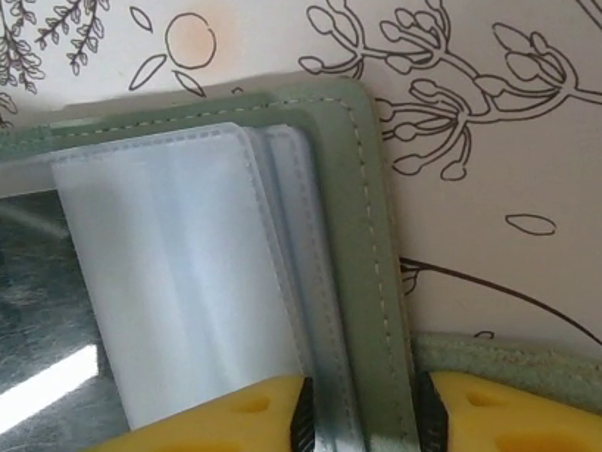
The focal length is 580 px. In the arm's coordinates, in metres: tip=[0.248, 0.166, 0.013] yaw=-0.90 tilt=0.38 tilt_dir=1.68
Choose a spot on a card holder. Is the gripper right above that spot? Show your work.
Card holder: pixel (376, 221)
Going straight down, the gripper lands at: (369, 398)
Offset right in the image: about 0.001 m
Offset up in the image: about 0.031 m
Image right, in the arm's axes = (cos(yaw), sin(yaw)) = (cos(-0.90), sin(-0.90)) = (0.622, -0.783)
Image up, in the arm's axes = (-sin(yaw), cos(yaw)) = (0.783, 0.622)
Move = offset right * image right + offset up * image up = 0.001 * (0.622, -0.783) + 0.031 * (0.783, 0.622) = (0.025, 0.018) m
New position = tip + move = (0.248, 0.166) + (0.025, 0.018) = (0.273, 0.184) m
Distance to move = sqrt(0.025^2 + 0.018^2) = 0.031 m
Lined up (within 0.02 m)? 0.031 >= 0.02, so no
